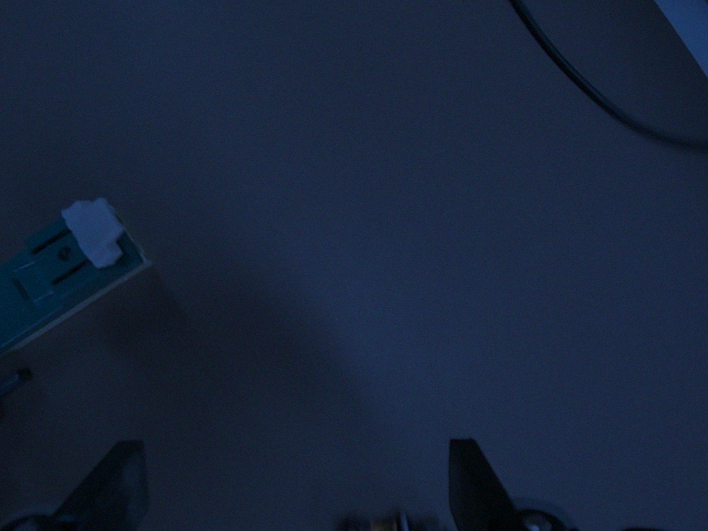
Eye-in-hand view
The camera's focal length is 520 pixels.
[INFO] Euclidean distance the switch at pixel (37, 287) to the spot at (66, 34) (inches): 7
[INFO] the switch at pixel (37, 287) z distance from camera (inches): 12
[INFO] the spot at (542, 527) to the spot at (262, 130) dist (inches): 12
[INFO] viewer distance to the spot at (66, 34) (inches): 14
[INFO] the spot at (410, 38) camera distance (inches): 15
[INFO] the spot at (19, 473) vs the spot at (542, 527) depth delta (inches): 9
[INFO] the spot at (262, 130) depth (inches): 14
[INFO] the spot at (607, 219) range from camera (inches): 15
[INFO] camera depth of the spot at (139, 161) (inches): 14
